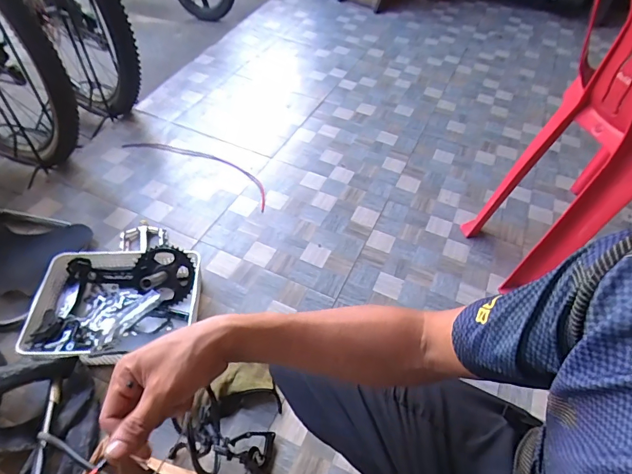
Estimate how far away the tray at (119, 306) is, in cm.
89.9
